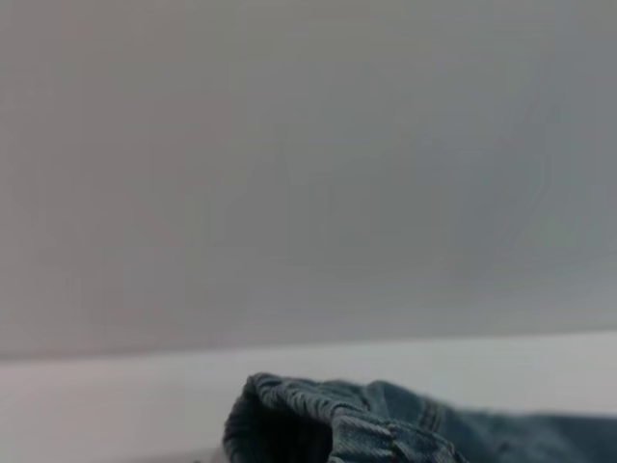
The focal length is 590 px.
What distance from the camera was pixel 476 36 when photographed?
327 mm

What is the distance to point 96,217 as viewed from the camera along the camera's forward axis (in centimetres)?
34.4

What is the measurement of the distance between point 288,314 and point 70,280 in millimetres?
148

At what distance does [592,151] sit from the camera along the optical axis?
15.44 inches

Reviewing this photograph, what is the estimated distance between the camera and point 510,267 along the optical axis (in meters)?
0.442

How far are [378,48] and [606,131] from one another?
17.3cm

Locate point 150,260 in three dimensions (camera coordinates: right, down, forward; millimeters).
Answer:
(-95, 17, 371)

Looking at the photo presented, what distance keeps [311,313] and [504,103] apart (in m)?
0.192

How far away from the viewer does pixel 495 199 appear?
39.9 cm

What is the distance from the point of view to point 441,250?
41.7cm

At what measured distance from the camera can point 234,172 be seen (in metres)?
0.345

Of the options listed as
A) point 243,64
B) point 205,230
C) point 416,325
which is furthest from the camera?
point 416,325

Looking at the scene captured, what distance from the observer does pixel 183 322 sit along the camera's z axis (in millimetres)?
407

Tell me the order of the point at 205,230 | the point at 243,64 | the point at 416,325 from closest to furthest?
the point at 243,64, the point at 205,230, the point at 416,325

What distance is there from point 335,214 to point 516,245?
144 millimetres

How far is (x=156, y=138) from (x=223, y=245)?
85 mm

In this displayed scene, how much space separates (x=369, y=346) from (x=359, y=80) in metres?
0.215

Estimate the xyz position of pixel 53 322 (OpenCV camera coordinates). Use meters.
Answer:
(-0.161, 0.057, 0.383)

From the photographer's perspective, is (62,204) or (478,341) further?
(478,341)

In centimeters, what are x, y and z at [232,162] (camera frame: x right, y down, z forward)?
(-4.0, -4.2, 34.1)

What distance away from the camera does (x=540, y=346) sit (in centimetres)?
48.0

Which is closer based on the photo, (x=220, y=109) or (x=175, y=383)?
(x=220, y=109)

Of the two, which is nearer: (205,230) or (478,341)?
(205,230)
